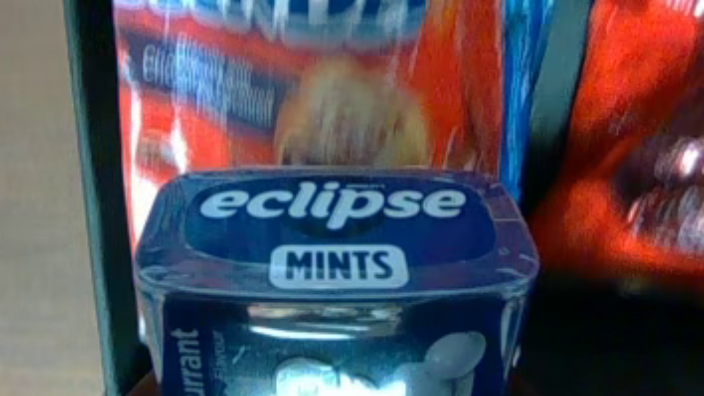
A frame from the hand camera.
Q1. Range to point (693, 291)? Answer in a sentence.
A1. I'd estimate 6.0 inches.

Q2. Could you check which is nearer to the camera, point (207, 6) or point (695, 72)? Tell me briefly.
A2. Point (207, 6).

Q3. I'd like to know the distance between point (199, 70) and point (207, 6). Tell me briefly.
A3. Around 0.4 inches.

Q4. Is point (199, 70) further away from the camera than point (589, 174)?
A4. no

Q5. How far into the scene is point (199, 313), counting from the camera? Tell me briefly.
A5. Depth: 2.5 inches.

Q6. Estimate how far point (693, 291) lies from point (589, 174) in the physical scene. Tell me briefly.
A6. Roughly 1.4 inches in a straight line.

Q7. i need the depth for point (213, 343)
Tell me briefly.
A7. Roughly 2.5 inches from the viewpoint.

